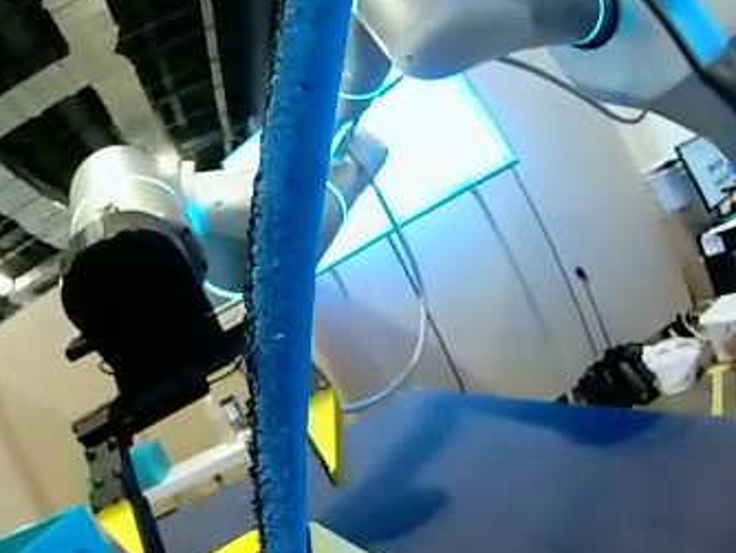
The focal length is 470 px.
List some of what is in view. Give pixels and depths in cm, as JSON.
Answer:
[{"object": "insole", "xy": [291, 250], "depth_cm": 5.2}]

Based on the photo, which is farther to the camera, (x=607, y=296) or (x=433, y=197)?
(x=607, y=296)

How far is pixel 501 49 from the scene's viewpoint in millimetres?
406

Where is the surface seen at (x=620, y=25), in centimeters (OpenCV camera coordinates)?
(31.5, -31.3, 44.6)

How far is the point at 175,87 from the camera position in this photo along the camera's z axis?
4.944 metres

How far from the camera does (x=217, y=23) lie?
4265mm

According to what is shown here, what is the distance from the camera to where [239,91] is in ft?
18.092

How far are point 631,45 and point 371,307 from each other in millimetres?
1695

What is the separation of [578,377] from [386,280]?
3.865 ft

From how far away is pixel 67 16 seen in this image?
3047mm

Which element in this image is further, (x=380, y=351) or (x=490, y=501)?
(x=380, y=351)

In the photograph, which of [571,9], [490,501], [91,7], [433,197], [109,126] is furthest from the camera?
[109,126]

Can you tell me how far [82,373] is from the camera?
7.096 feet

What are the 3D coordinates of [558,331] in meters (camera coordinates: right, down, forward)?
(1.002, 0.254, 2.284)

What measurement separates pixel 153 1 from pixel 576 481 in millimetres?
4790

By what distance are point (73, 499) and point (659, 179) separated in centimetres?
395.9

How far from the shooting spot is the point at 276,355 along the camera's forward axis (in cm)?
5.4

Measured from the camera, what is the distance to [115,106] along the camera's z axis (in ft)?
14.898
